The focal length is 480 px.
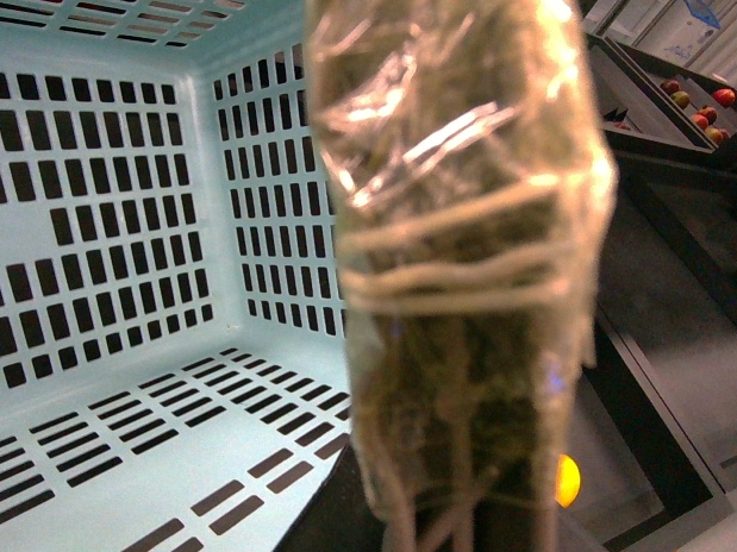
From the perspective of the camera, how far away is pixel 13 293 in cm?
24.4

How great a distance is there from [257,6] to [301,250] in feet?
0.431

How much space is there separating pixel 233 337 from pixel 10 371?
153mm

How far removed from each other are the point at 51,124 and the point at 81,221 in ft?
0.176

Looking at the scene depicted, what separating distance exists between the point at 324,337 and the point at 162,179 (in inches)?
5.75

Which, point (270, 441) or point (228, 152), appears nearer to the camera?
point (270, 441)

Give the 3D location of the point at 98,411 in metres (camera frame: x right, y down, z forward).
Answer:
(-0.157, 0.078, 0.272)

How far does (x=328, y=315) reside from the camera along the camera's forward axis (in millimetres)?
281

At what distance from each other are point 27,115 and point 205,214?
113 millimetres

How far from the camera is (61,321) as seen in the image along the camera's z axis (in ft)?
0.851

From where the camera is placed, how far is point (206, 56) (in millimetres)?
275

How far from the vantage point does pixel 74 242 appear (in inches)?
10.45

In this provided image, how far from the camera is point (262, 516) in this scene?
0.231 m

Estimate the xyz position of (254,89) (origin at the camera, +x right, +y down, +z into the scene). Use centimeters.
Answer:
(-6.6, -10.7, 27.2)

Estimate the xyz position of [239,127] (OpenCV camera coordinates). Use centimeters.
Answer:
(-7.8, -9.0, 28.9)

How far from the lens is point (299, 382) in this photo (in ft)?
0.880

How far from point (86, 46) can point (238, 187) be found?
110 mm

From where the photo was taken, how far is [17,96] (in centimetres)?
24.2

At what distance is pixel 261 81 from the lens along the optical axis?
0.873 ft
